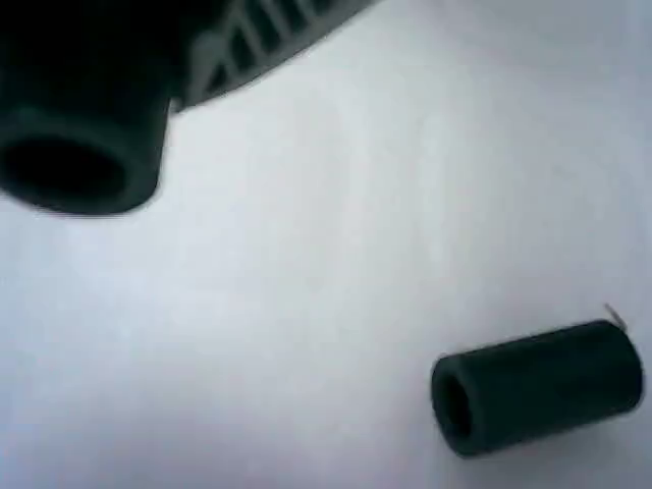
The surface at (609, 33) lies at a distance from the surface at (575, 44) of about 13 millimeters.
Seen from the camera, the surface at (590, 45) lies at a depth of 173 millimeters.
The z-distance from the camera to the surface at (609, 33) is 171 millimeters.
